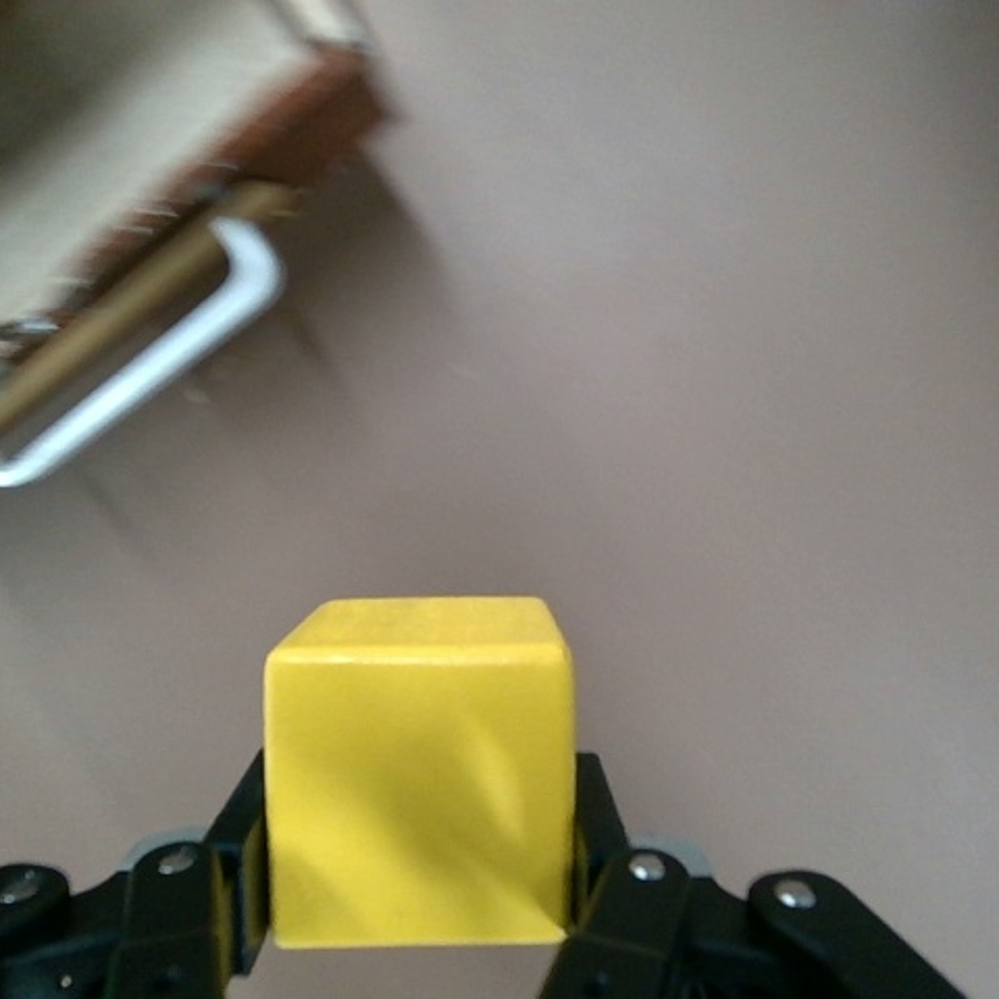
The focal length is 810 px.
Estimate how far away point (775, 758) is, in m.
0.487
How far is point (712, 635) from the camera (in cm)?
48.2
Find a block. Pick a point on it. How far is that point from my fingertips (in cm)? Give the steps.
Where the fingertips would meet: at (435, 795), depth ≈ 16.4 cm
Block: at (421, 712), depth ≈ 13.8 cm
Forward = object depth - fingertip depth = 13.8 - 16.4 = -2.6 cm
Right of the fingertips ≈ -0.1 cm
Down from the fingertips ≈ -2.4 cm
Total distance = sqrt(forward^2 + right^2 + down^2) = sqrt((-2.6)^2 + (-0.1)^2 + (-2.4)^2) = 3.5 cm
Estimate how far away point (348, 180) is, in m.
0.472
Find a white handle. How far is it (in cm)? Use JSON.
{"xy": [254, 282], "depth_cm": 33.4}
